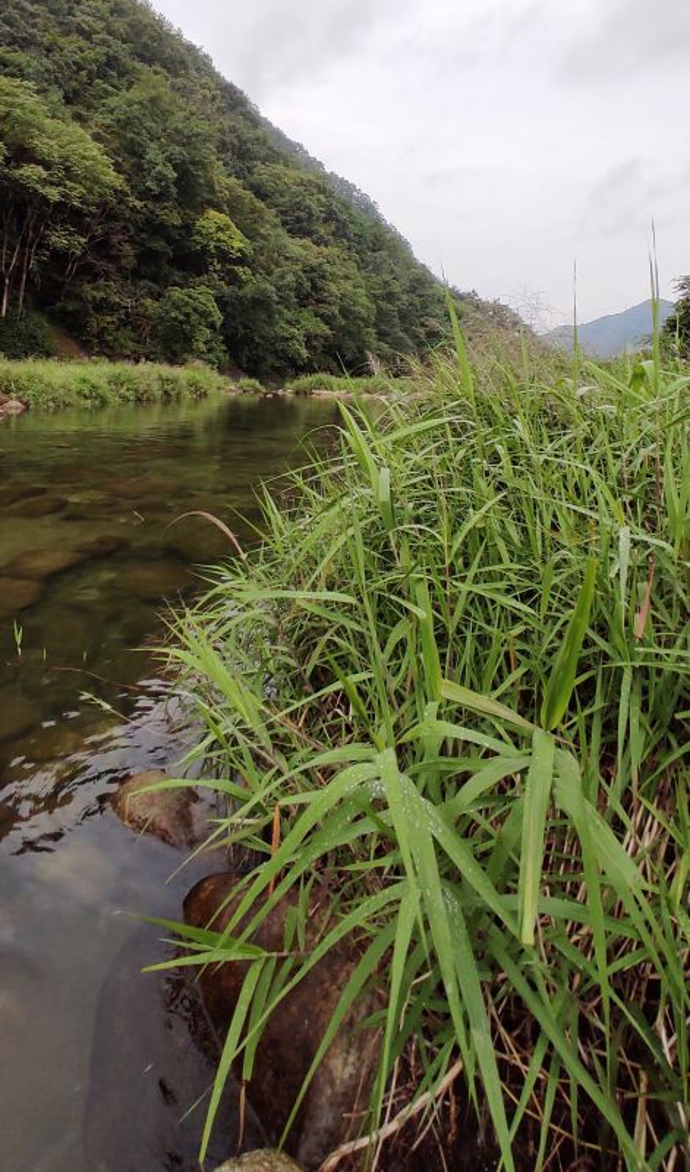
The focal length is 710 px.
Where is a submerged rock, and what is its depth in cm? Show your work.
Pixel: (161, 810)
Endpoints: (117, 790), (208, 831)
Size in the image = sqrt((208 - 117)**2 + (831 - 790)**2) = 100 px
Physical size ~ 23.1 cm
Depth = focal length * physical size / size in the image = 710 * 23.1 / 100 = 164.0 cm
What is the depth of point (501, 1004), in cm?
100.7
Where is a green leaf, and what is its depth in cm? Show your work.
Pixel: (569, 654)
Endpoints: (548, 730), (595, 560)
Size in the image = sqrt((595 - 548)**2 + (730 - 560)**2) = 176 px
Physical size ~ 20.9 cm
Depth = focal length * physical size / size in the image = 710 * 20.9 / 176 = 84.3 cm
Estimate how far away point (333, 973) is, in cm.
114.4
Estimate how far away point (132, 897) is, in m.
1.463
